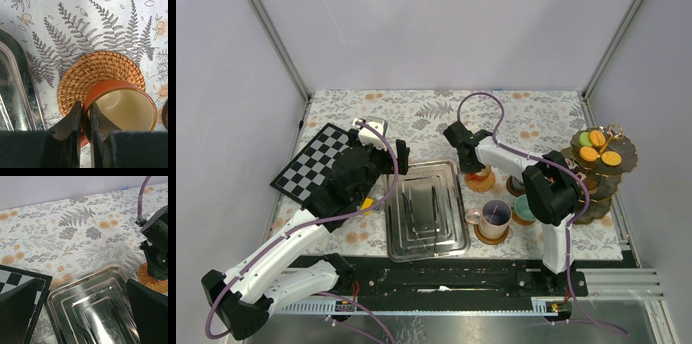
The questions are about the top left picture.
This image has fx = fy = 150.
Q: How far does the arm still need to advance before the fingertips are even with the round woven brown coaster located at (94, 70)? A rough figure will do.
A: roughly 4 centimetres
